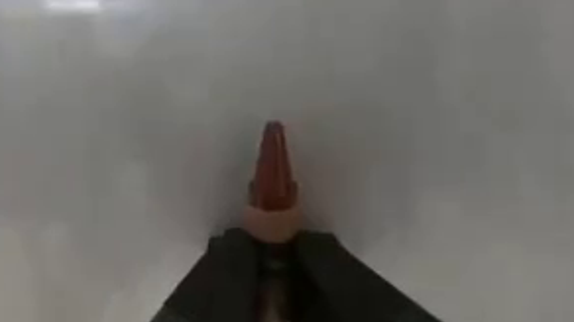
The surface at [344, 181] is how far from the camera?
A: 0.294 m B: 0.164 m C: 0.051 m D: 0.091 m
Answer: D
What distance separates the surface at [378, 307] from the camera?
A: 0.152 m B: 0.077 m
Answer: B
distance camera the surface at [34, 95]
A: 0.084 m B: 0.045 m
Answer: A
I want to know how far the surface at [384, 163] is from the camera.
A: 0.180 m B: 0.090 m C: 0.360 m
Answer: B
